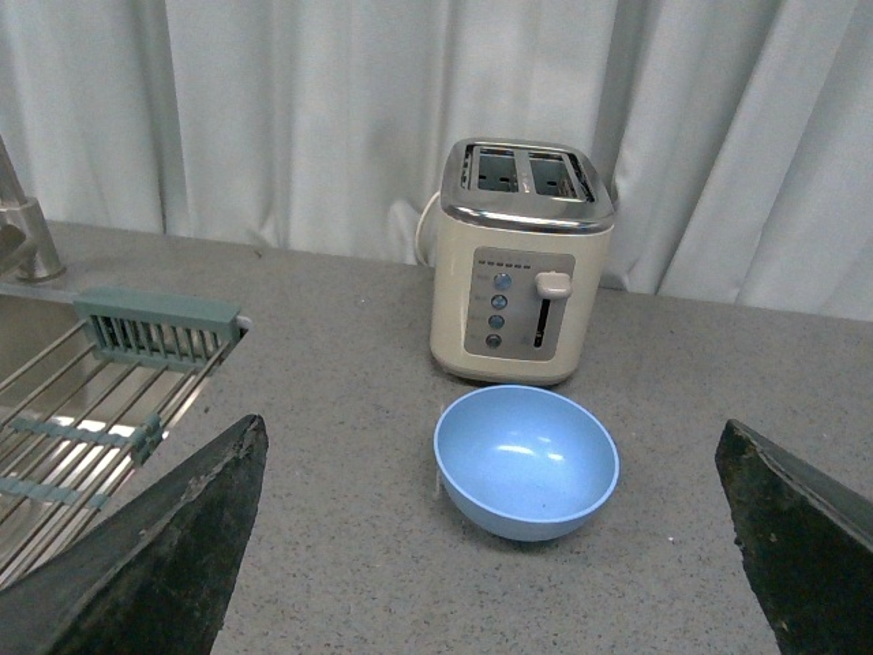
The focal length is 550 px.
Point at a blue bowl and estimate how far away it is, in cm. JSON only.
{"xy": [525, 460], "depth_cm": 45.7}
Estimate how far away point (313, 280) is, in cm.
70.8
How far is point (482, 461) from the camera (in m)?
0.45
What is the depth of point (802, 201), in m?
0.63
